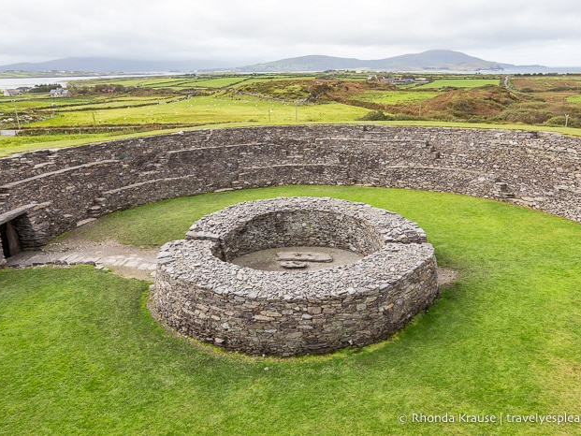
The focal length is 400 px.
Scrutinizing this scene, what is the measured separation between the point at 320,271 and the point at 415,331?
3.17 metres

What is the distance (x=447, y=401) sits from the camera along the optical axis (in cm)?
873

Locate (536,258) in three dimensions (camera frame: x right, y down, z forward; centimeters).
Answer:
(949, 157, 1520)

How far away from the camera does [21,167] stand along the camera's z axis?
64.0ft

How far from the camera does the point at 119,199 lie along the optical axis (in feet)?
76.5

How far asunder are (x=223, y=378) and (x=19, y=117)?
49966 millimetres

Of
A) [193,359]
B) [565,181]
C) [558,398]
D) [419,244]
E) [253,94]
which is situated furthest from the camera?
[253,94]

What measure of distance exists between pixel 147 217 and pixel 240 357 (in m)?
13.7

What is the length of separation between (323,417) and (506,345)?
544cm

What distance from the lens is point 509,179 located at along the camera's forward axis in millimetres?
22372

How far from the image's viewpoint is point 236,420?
28.2 feet

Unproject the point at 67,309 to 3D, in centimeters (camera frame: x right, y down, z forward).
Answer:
(-714, 293, 1306)

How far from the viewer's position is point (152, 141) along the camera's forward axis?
25831 mm

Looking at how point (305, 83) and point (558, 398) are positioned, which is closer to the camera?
point (558, 398)

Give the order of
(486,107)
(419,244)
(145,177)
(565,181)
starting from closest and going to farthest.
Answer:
1. (419,244)
2. (565,181)
3. (145,177)
4. (486,107)

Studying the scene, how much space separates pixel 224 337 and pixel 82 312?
17.1ft

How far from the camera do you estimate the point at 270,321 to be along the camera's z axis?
33.9ft

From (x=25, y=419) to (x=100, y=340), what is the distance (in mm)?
2802

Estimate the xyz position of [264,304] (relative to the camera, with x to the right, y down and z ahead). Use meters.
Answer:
(-0.67, 2.21, 10.27)

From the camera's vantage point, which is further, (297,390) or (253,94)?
(253,94)

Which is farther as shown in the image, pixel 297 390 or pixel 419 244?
pixel 419 244

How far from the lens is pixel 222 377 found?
9852 mm

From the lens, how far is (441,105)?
1967 inches
